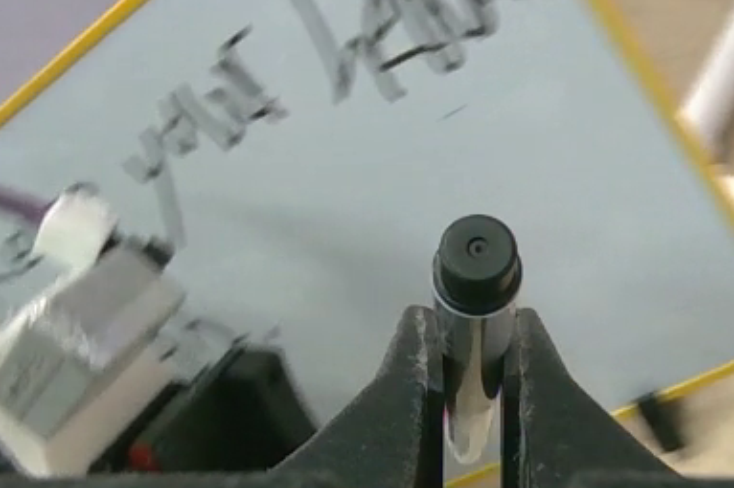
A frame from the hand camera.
Q1. How much is the width of the short black cap near [478, 255]? Roughly is fine. Say it as you would aloud.
A1. one centimetre

Q2. Need the farther of the board and the short black cap near [478, 255] from the camera.
A2. the board

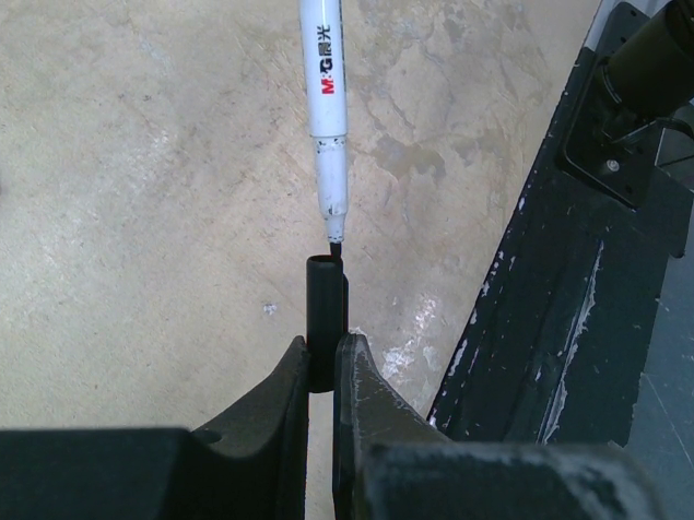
Q3. Need the farther of the short black cylinder near [326, 283] and the marker from the camera.
A3. the short black cylinder

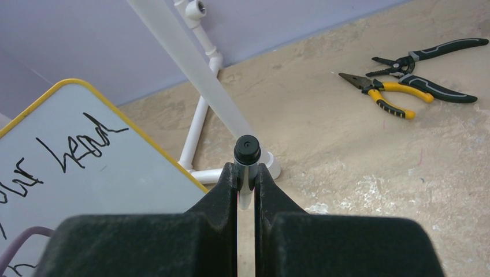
Q4. Need the farther of the board near [84, 165] and the short black cap from the camera.
A4. the board

